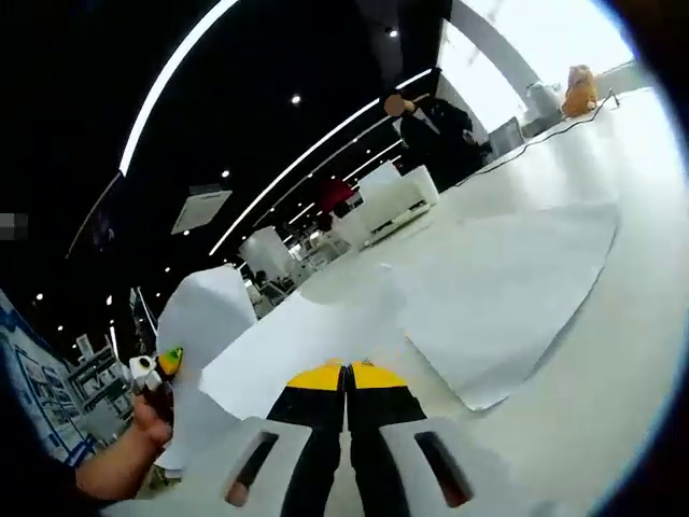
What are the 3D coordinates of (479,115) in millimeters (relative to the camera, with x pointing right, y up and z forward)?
(2464, 2673, 2963)

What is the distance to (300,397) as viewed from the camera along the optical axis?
75 millimetres

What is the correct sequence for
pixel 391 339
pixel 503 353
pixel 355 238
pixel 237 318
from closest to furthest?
pixel 503 353 → pixel 391 339 → pixel 237 318 → pixel 355 238

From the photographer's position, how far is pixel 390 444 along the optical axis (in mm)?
47

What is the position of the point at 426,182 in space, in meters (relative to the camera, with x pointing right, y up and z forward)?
(0.288, 0.279, 0.729)

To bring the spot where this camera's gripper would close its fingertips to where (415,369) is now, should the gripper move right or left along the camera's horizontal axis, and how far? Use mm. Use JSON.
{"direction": "right", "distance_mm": 35}

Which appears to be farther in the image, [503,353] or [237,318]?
[237,318]

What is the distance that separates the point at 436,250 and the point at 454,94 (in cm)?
486.9

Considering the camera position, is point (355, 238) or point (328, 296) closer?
point (328, 296)

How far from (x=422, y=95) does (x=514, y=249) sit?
19.504 feet

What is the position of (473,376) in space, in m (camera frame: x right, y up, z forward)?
(0.068, -0.061, 0.095)

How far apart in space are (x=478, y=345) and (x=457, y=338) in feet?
0.07

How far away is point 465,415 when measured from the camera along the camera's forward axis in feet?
0.25

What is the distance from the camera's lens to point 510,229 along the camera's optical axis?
0.673ft

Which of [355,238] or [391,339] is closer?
[391,339]

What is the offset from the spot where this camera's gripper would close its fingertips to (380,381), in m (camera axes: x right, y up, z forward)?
(0.004, 0.004, -0.041)

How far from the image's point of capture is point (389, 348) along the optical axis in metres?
0.18

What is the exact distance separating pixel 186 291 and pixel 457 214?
0.53 m

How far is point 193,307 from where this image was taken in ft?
0.90

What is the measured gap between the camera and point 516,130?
3.055ft

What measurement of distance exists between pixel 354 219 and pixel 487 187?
1.637 feet

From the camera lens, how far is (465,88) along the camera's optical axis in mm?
2687

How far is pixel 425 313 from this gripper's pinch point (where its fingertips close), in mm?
86

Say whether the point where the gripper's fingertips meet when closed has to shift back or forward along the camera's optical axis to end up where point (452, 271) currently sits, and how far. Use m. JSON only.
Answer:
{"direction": "forward", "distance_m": 0.096}

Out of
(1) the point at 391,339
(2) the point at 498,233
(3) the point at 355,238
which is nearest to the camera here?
(1) the point at 391,339

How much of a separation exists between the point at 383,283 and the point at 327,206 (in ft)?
9.86

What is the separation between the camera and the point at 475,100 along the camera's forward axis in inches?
106.68
